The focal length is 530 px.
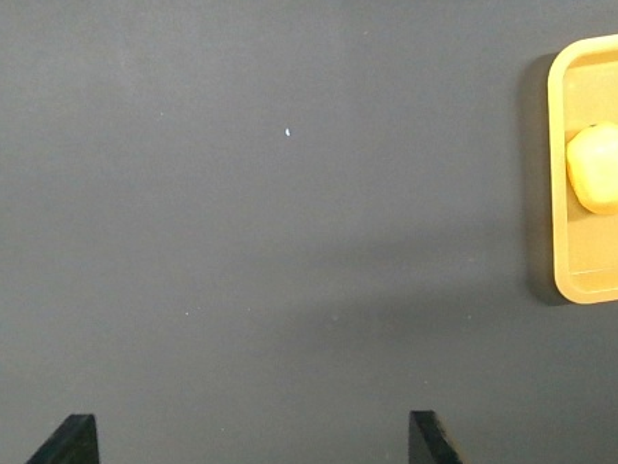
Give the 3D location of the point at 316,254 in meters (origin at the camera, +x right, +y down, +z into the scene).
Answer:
(0.007, 0.024, 0.567)

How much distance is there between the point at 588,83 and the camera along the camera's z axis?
21.32 inches

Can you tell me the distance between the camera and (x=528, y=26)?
0.531m

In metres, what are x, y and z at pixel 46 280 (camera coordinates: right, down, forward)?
(-0.282, 0.052, 0.557)

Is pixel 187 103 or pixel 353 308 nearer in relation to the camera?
pixel 187 103

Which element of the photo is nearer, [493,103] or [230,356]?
[493,103]

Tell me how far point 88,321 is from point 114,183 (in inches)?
6.17

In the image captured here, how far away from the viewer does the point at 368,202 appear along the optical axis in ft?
1.832

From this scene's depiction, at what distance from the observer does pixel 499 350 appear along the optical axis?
601 mm

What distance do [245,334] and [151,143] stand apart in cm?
22.6

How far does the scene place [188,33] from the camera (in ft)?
1.690

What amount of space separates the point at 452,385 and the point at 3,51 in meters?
0.587

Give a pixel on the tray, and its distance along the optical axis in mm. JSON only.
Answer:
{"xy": [614, 279], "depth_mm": 577}

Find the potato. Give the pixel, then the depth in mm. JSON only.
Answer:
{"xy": [603, 166], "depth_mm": 510}

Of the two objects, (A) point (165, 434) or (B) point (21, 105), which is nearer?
(B) point (21, 105)

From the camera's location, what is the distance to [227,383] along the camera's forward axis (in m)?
0.592

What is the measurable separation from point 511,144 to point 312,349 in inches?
11.86

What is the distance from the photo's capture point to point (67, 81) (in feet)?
1.698

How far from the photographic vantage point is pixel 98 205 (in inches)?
21.41
